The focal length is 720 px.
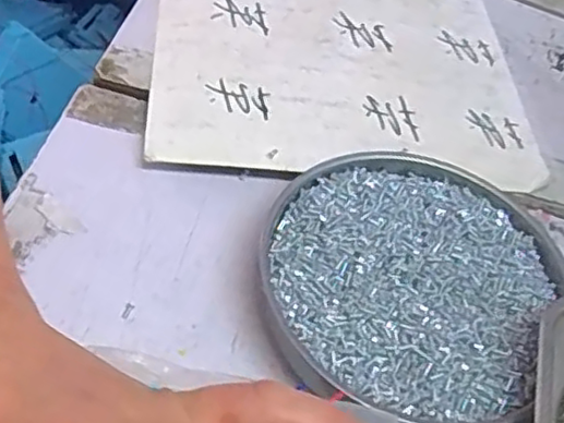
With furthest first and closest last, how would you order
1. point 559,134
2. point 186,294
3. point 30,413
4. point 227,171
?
1. point 559,134
2. point 227,171
3. point 186,294
4. point 30,413

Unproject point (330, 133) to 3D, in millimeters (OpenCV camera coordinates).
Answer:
(25, -41, 379)

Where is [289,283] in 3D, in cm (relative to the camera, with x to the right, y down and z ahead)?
(0.3, 3.1, 30.5)

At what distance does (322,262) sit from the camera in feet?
1.037

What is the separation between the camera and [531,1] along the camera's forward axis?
491 millimetres

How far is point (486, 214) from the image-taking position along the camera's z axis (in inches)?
13.46

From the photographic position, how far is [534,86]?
17.28 inches

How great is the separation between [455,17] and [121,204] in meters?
0.258

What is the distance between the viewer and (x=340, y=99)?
0.397m

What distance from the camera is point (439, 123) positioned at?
40.0 cm

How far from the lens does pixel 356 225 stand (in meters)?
0.329

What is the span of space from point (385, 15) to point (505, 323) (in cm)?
22.9

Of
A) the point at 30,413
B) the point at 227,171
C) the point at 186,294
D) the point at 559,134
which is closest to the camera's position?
the point at 30,413

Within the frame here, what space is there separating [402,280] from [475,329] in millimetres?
37

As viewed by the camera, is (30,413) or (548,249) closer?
(30,413)

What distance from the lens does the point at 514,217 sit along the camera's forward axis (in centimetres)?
34.2

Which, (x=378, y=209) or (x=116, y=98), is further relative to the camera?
(x=116, y=98)

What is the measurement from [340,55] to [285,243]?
155 millimetres

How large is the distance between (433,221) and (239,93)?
0.408 feet

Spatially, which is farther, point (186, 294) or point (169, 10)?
point (169, 10)

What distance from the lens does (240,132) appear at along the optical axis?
0.366 m

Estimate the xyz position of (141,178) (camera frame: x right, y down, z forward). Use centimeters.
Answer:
(-6.9, -1.6, 35.1)

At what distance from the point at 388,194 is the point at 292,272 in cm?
6.6
